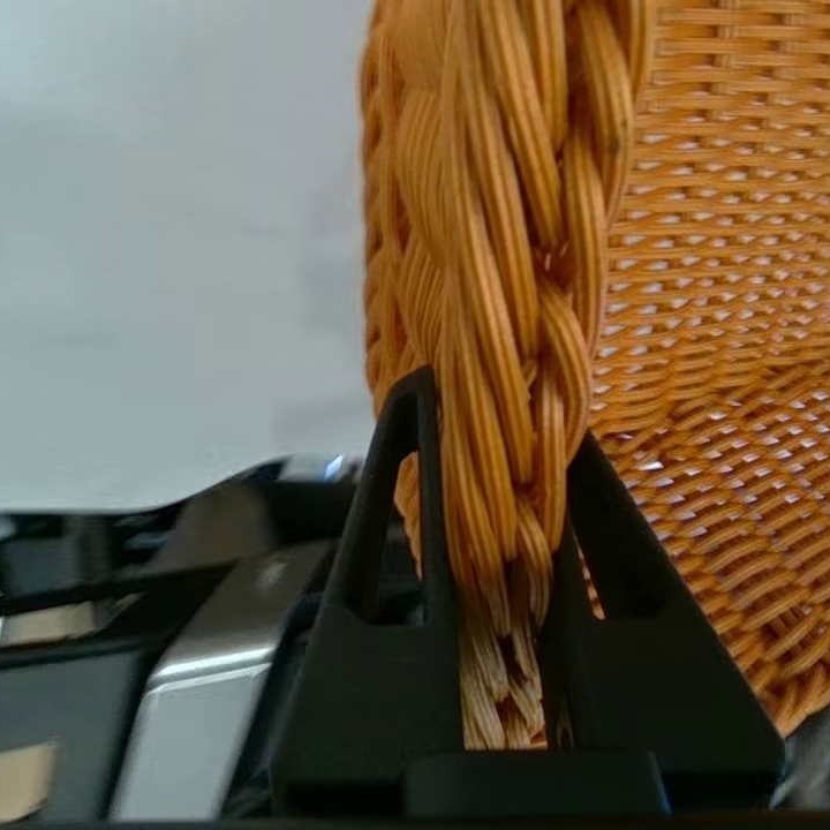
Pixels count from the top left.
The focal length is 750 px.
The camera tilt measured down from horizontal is 45°.
